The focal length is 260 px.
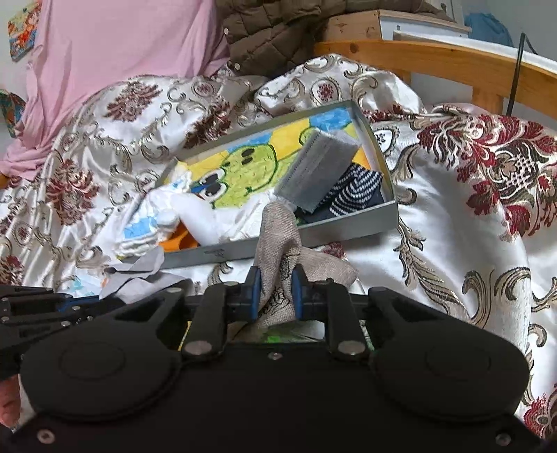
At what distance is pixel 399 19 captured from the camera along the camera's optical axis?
1.467 ft

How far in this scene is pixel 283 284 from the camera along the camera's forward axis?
13.9 centimetres

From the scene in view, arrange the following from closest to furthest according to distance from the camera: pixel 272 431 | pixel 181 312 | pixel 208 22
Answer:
pixel 272 431, pixel 181 312, pixel 208 22

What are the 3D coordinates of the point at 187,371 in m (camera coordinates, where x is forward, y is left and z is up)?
(0.045, 0.020, -0.034)

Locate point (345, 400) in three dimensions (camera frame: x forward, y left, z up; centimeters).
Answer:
(3.8, -1.2, -3.5)

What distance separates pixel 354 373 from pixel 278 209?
11.6cm

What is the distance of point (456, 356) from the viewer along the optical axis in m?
0.043

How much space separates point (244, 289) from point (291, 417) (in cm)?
7.3

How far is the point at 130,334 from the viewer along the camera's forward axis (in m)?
0.052

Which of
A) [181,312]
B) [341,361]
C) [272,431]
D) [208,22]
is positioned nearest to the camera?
[272,431]

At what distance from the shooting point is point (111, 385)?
0.034 metres

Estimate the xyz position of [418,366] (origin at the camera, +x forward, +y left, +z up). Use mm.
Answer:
(43, -29, -33)

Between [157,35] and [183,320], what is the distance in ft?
3.796

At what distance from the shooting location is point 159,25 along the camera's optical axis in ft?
2.565

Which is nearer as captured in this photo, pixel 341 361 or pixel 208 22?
pixel 341 361

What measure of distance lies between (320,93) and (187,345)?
0.567 meters

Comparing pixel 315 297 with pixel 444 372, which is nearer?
pixel 444 372

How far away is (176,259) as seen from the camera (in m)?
0.271

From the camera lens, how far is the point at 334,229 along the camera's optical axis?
0.722ft

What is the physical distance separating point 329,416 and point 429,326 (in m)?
0.039

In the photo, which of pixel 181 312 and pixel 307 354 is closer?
pixel 307 354

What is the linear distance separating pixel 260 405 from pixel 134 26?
1222 mm

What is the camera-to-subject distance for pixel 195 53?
35.24 inches
